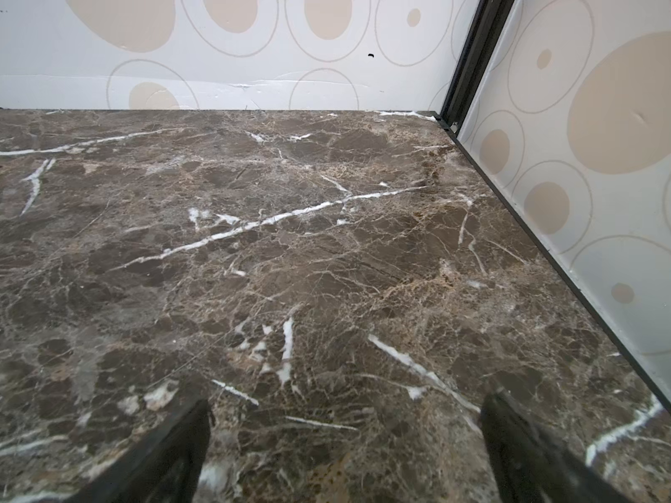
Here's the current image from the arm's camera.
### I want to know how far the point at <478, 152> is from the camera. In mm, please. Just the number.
420

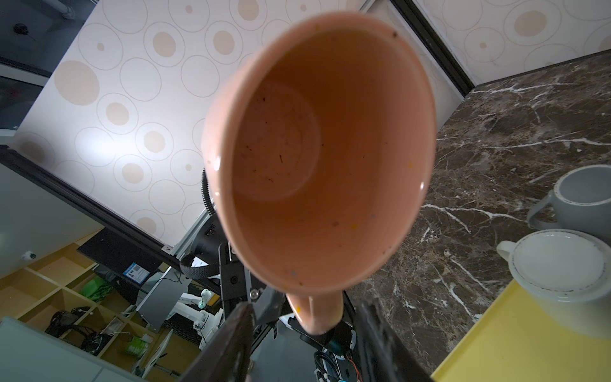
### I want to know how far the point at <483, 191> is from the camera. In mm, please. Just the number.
442

